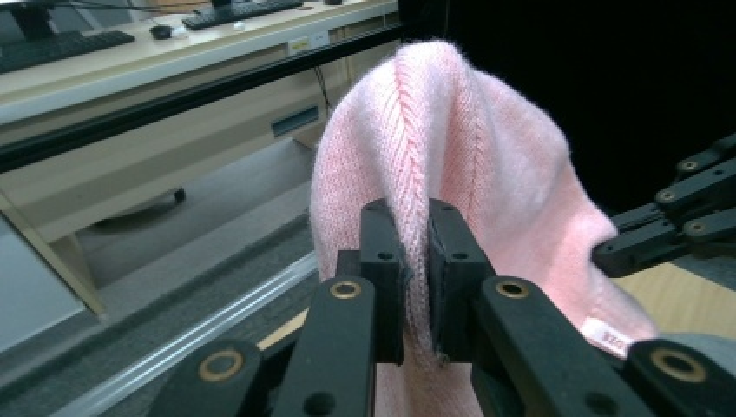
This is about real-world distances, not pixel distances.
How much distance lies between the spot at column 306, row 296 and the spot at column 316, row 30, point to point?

about 0.92m

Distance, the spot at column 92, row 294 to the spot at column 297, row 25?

about 1.13m

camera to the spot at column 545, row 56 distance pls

about 1.13m

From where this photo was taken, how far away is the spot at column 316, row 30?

about 1.32m

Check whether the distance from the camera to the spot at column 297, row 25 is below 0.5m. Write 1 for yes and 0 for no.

0

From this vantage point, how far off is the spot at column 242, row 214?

about 1.62m

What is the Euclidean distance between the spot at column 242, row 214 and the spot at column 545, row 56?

about 1.28m

